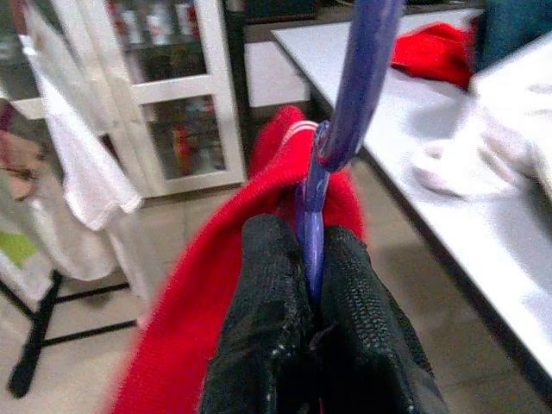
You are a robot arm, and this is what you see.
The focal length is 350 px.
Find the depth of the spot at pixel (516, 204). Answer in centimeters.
22.6 centimeters.
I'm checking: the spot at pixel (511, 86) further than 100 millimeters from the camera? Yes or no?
Yes.
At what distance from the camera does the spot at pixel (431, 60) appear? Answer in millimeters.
414 millimeters.
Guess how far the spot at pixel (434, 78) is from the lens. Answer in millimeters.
410 millimeters.
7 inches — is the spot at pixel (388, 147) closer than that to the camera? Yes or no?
No.
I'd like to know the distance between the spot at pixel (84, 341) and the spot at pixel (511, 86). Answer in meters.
1.053 meters.
